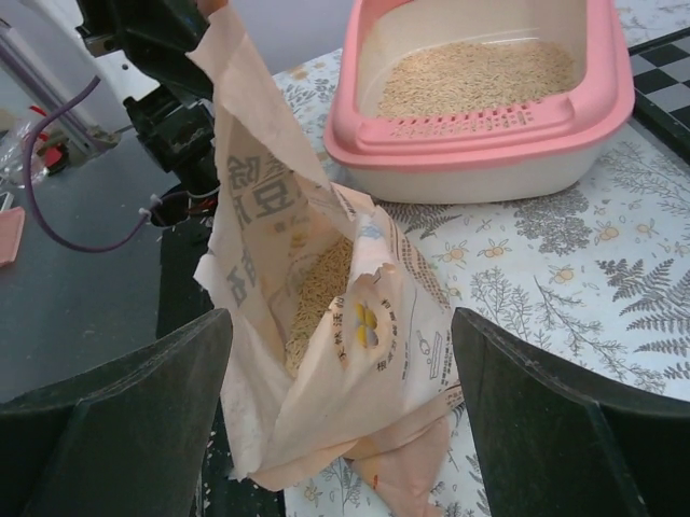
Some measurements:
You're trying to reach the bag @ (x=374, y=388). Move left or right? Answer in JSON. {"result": "right"}
